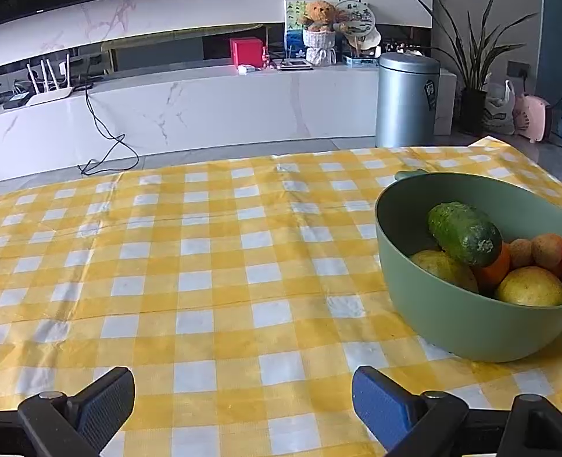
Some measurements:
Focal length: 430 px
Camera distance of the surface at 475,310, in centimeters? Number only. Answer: 25.3
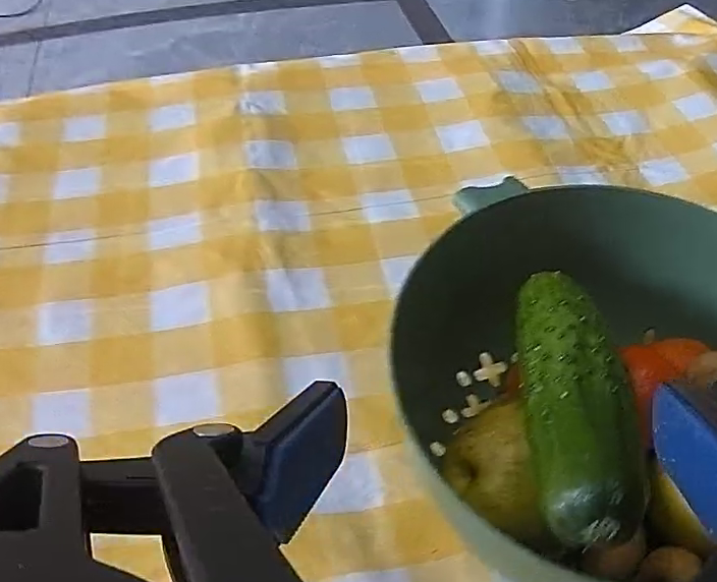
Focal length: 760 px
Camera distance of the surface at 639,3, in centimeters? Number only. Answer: 158.5
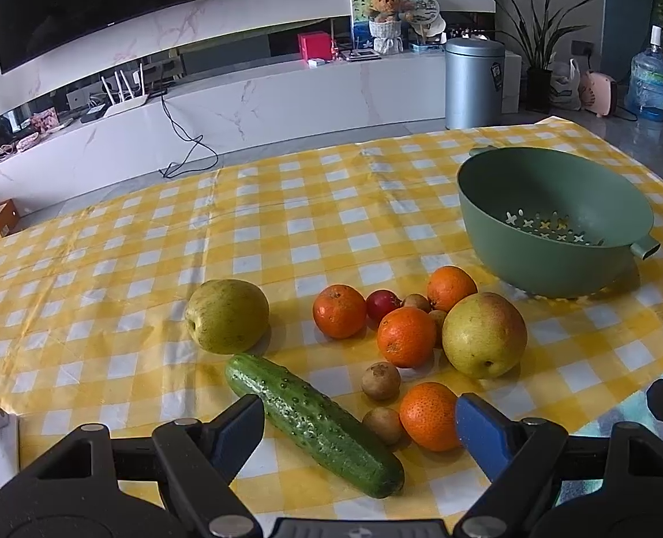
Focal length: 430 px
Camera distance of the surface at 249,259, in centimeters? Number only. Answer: 46.6
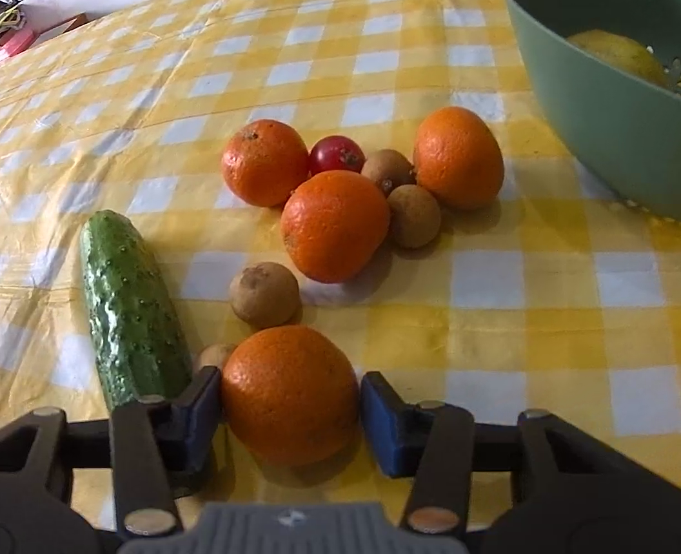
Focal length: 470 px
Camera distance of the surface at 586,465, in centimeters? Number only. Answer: 7.6
